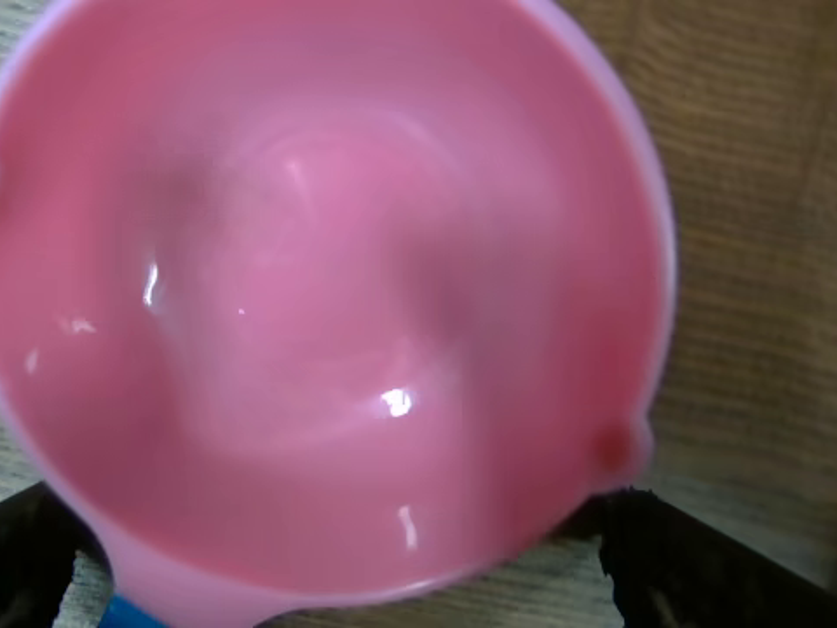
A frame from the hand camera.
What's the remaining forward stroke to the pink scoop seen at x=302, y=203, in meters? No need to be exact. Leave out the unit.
0.02
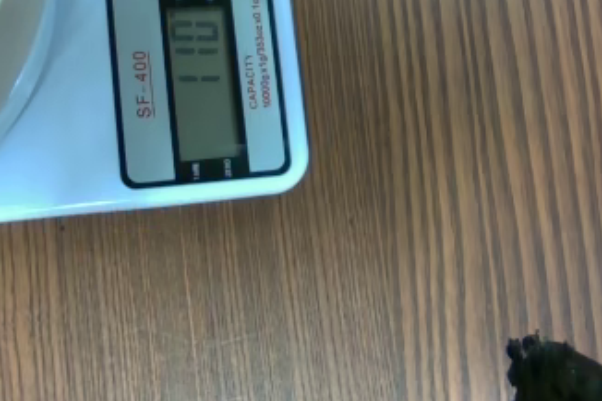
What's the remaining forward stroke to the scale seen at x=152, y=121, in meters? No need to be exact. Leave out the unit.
0.11
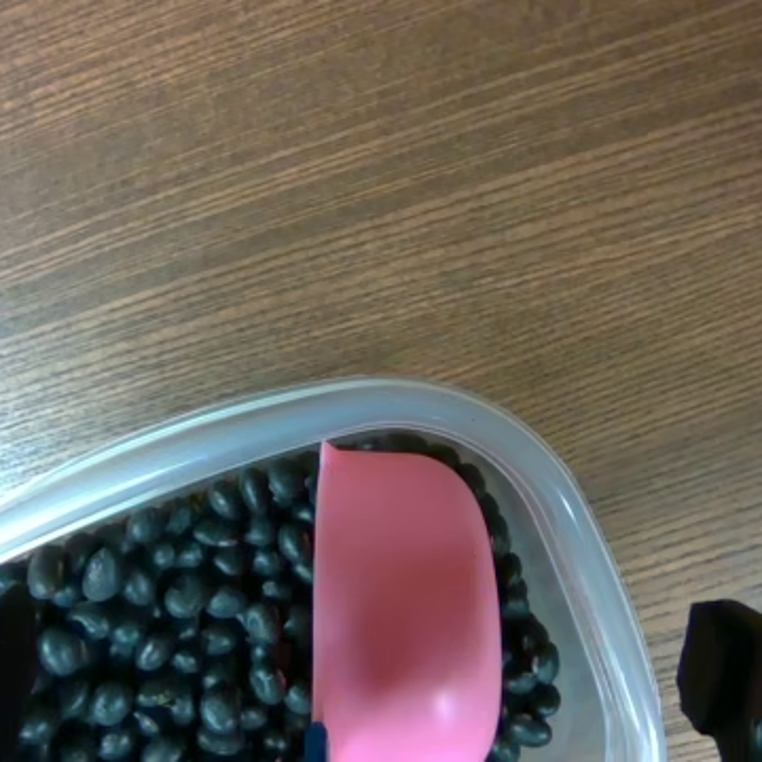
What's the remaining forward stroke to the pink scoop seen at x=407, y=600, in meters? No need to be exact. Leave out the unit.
0.03
